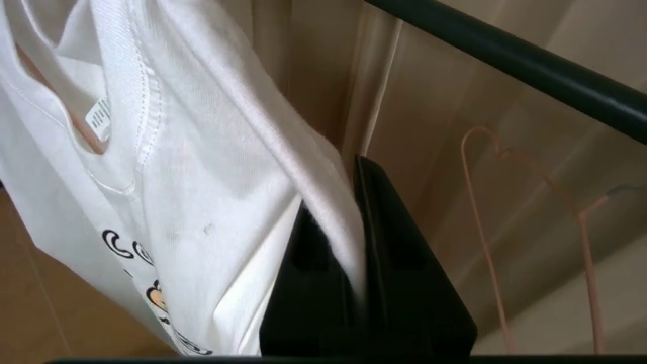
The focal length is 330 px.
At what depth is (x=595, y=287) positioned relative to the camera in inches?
18.15

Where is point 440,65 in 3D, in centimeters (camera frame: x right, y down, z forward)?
(17.3, -16.4, 46.1)

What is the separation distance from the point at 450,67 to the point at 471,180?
0.627ft

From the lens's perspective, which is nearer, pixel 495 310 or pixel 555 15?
pixel 555 15

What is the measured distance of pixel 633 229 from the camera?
382 millimetres

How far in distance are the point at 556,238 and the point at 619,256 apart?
71 mm

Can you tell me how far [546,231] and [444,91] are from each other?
0.840 ft

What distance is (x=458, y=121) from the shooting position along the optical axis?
49.4 centimetres

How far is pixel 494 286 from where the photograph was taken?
1.993 ft

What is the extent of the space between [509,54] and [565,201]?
1.053ft

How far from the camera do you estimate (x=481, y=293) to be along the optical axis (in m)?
0.656

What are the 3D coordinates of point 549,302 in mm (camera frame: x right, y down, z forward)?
(393, 208, 544)

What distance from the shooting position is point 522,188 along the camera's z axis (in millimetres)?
470

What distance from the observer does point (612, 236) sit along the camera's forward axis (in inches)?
15.98

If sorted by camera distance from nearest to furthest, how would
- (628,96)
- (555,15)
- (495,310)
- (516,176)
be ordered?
1. (628,96)
2. (555,15)
3. (516,176)
4. (495,310)

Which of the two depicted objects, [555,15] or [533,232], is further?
[533,232]

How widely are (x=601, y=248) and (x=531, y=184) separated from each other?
0.382 ft

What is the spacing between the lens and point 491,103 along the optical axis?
43.8 cm

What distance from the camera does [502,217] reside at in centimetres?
52.2

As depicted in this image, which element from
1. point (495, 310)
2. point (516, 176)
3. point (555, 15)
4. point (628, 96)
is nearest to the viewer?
point (628, 96)

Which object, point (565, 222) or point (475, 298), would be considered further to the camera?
point (475, 298)

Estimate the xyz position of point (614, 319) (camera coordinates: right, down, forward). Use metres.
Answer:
(0.430, 0.202, 0.464)

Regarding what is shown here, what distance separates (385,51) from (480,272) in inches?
17.68
